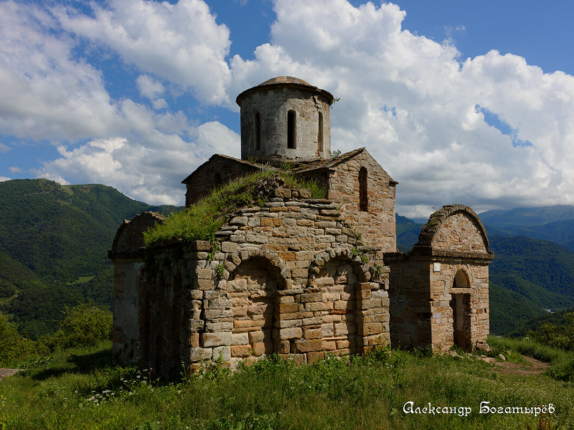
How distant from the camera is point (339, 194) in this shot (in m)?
13.1

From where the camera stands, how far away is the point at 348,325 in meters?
7.68

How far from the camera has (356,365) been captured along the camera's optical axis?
23.4 feet

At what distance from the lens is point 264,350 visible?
22.7ft

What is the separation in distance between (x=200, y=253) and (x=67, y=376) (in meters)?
7.60

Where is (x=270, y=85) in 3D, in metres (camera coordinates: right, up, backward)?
(-0.66, 5.03, -15.24)

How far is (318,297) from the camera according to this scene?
24.1 ft

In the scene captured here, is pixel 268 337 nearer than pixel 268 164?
Yes

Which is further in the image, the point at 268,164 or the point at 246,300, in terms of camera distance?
the point at 268,164

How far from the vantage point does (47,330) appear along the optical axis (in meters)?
51.4

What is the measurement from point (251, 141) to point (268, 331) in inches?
402

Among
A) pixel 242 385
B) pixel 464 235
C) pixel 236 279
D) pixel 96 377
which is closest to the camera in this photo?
pixel 242 385

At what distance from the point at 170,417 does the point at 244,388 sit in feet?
3.51

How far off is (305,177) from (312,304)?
271 inches

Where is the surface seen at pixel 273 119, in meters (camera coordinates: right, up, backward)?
(-0.52, 3.74, -15.35)

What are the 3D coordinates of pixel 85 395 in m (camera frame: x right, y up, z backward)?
(-3.44, -3.09, -6.67)

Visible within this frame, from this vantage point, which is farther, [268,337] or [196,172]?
[196,172]

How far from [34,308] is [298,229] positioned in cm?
6770

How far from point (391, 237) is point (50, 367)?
489 inches

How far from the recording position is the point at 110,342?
17799mm

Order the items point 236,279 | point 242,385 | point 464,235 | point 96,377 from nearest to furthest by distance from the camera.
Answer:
point 242,385 < point 236,279 < point 96,377 < point 464,235

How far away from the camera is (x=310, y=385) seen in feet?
18.7

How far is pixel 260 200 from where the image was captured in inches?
277
